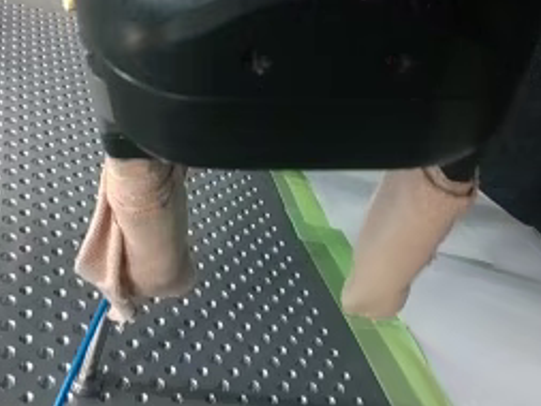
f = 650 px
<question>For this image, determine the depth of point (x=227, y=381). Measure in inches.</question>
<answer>14.9 inches</answer>
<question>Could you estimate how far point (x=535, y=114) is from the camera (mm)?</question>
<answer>821 millimeters</answer>
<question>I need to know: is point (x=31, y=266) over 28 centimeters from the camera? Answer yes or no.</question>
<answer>yes</answer>
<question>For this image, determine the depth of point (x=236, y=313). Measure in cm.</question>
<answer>43.3 centimeters</answer>
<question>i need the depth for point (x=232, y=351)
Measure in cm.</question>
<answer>40.1 centimeters</answer>
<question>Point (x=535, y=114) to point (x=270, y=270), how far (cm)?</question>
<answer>48.8 centimeters</answer>
